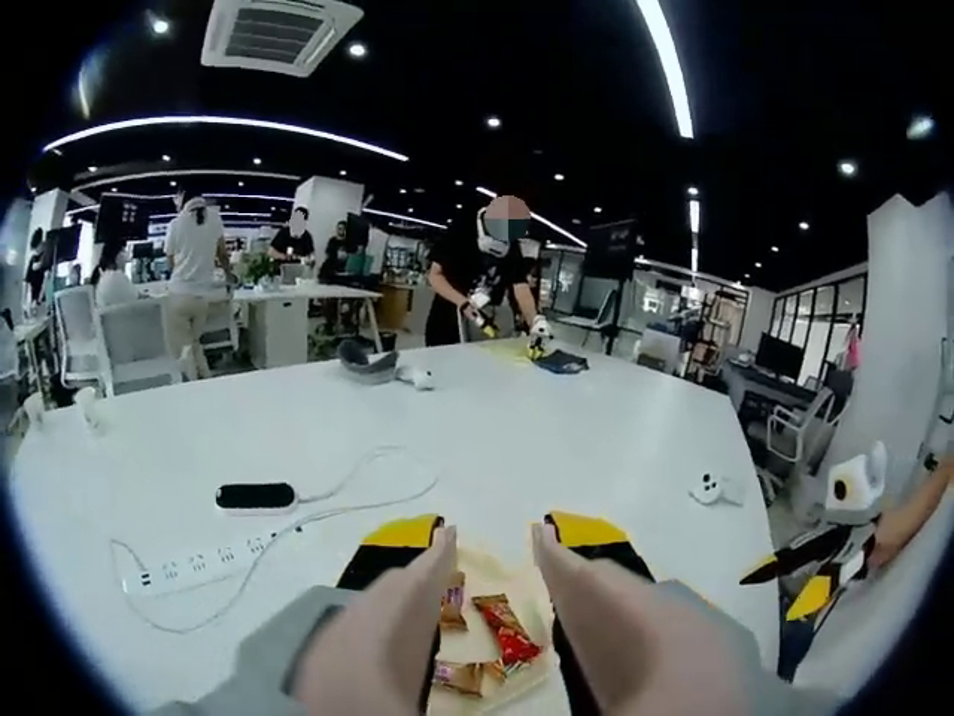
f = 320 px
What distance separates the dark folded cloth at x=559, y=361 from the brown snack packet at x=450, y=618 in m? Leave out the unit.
1.134
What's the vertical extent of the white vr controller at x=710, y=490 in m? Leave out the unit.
0.040
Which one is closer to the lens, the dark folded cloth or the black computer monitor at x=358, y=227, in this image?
dark folded cloth
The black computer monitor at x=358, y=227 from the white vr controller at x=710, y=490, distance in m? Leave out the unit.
3.907
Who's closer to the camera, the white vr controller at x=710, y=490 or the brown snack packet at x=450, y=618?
brown snack packet
